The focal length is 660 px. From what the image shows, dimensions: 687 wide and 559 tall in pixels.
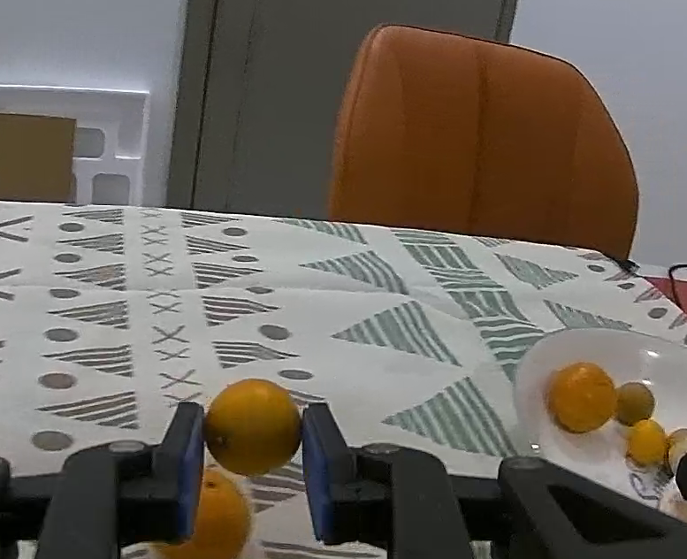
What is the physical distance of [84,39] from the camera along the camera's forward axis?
147.9 cm

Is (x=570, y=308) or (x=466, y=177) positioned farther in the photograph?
(x=466, y=177)

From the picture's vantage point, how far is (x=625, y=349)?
39.1 cm

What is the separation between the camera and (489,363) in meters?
0.407

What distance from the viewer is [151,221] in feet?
1.612

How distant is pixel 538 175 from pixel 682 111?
508mm

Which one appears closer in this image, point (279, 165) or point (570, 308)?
point (570, 308)

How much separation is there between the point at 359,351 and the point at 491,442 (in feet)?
0.317

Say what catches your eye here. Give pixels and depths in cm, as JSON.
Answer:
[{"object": "orange chair", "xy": [484, 141], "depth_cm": 85.6}, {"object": "round orange", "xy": [255, 426], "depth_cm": 14.0}]

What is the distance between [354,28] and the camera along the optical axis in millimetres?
1637

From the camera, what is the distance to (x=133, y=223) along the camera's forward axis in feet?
1.593

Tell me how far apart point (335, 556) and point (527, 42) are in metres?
1.680

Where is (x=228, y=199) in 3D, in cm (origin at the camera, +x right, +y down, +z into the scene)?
(-31.2, -21.9, 177.2)

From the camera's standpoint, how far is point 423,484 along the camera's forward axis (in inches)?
3.67

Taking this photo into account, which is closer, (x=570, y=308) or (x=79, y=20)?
(x=570, y=308)

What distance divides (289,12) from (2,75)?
2.491 ft

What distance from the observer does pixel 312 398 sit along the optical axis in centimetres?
33.1

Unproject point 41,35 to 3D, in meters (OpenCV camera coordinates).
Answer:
(-0.742, -0.614, 1.443)
